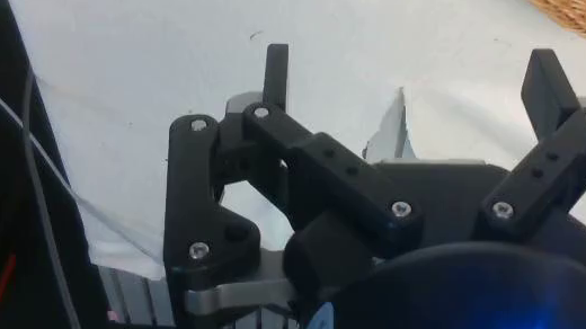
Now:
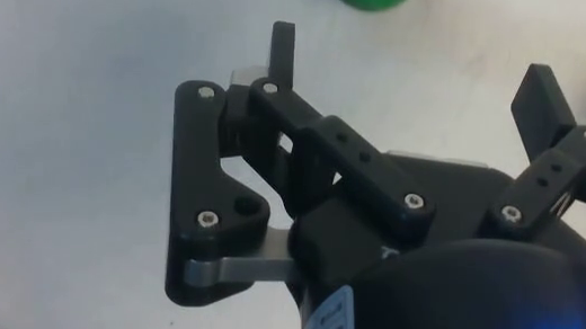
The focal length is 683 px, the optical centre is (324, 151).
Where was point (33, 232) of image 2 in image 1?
[90, 41]
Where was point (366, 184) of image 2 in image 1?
moved
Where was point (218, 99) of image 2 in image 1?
moved
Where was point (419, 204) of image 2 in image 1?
moved
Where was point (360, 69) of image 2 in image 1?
out of view
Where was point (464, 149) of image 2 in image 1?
out of view
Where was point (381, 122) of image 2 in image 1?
out of view
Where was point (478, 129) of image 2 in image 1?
out of view
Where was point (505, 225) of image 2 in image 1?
on the gripper
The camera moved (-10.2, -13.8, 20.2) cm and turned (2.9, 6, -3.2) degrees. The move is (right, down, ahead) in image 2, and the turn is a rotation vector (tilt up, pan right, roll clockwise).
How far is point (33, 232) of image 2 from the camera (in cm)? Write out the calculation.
In image 1: (90, 41)
Lens distortion: small
Without the rotation = (90, 41) rotated by (-2.9, -6, 3.2) degrees = (15, 57)
Parallax in y = 57 - 232 = -175 px
Pixels from centre = 57 - 151 = -94 px
Depth = (focal length * move down - pixels from centre * move ahead) / parallax = (683 * (-13.8) - (-94) * 20.2) / (-175) = (-9425.4 - (-1898.8)) / (-175) = -7526.6 / (-175) = 43.0 cm
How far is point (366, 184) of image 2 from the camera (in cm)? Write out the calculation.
In image 1: it moved, so can't triangulate
Estimated depth ~ 14.1 cm
